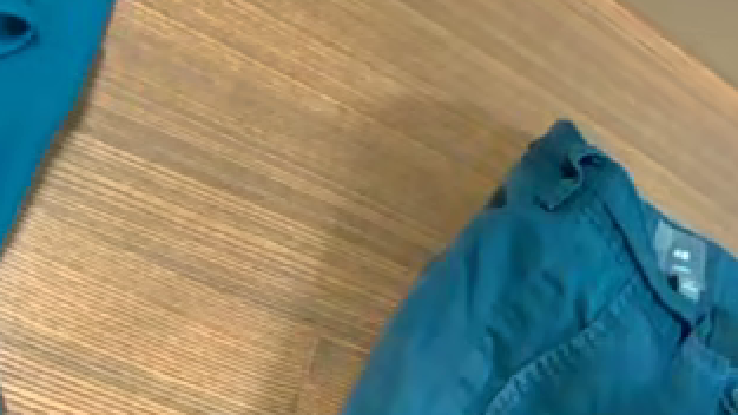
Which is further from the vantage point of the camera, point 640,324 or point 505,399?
point 640,324

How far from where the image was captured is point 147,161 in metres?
0.313

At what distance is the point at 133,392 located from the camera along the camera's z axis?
28.5 centimetres

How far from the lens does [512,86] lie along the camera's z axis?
437 millimetres

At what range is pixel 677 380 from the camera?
1.304 feet

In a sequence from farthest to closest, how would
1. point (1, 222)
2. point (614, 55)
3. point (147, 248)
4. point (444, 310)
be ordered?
point (614, 55) → point (444, 310) → point (147, 248) → point (1, 222)

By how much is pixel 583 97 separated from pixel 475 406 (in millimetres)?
217

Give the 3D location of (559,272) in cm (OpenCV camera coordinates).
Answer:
(8.5, 3.0, 35.5)

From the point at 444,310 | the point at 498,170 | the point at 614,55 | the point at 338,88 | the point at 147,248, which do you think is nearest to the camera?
the point at 147,248

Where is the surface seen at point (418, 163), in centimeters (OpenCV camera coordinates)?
(2.4, -2.1, 38.8)

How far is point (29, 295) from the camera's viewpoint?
0.274 meters

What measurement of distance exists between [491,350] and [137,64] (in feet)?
0.645

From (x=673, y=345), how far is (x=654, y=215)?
7.8cm

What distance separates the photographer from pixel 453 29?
42.5 centimetres

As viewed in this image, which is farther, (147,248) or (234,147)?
(234,147)

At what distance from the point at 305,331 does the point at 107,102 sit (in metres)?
0.128

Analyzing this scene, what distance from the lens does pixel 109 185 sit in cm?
30.2

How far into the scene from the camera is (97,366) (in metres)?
0.281

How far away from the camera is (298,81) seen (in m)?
0.363

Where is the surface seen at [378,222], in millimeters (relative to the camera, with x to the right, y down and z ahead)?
(4, 8, 365)

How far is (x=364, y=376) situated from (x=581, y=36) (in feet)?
0.874

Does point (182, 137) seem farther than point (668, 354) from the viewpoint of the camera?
No

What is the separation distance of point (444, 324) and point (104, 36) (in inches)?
7.47
